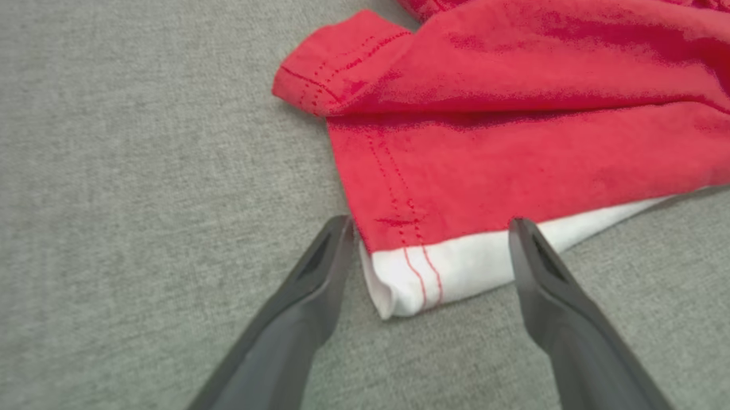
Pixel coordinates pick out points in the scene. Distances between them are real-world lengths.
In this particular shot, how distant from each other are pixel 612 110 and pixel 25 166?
191 millimetres

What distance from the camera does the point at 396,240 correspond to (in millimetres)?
104

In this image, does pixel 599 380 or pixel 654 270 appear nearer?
pixel 599 380

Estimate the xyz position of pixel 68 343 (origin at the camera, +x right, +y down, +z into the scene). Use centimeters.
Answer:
(-6.5, 3.1, 9.2)

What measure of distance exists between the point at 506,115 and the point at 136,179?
118 millimetres

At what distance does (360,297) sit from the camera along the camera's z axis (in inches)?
4.06

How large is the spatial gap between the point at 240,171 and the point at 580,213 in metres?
0.108

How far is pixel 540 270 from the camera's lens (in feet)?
0.267

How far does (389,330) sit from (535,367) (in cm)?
4.1

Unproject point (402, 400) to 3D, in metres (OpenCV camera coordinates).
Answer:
(0.009, 0.047, 0.092)

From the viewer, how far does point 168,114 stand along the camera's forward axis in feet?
0.425

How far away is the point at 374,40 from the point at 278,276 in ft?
0.280

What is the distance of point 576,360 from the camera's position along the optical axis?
0.063 m

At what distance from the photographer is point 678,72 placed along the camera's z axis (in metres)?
0.142

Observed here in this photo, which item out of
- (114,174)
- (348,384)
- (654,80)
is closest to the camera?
(348,384)

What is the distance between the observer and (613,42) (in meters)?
0.134

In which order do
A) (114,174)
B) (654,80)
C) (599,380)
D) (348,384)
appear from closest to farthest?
(599,380) → (348,384) → (114,174) → (654,80)

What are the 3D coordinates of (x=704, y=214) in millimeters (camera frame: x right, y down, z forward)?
(129, 4, 131)

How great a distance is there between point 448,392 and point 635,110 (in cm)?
12.6

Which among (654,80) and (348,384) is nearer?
(348,384)

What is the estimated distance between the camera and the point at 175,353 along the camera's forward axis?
0.093 metres

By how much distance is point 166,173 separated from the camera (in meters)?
0.117
